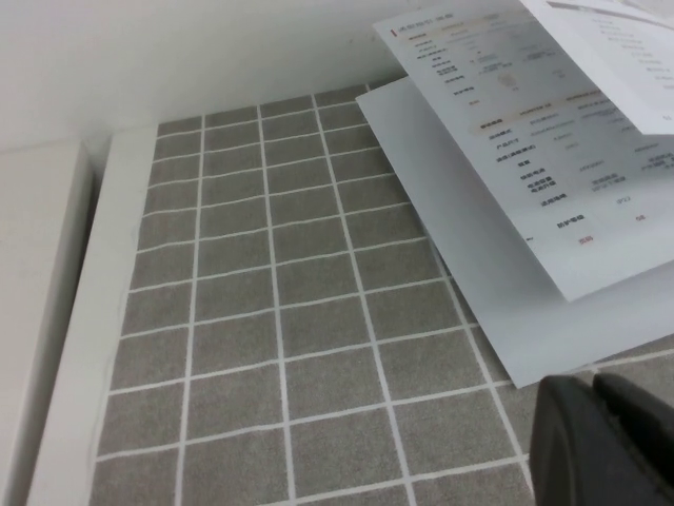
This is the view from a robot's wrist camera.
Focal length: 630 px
Let me know the depth of the white strip @ x=85, y=317. Roughly is fine.
Answer:
approximately 365 mm
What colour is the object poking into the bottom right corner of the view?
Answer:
Black
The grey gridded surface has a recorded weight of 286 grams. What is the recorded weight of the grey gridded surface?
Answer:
The grey gridded surface has a recorded weight of 286 grams.
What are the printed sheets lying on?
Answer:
The printed sheets are on a grey surface with a grid of white lines.
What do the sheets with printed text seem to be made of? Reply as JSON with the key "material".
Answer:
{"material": "paper"}
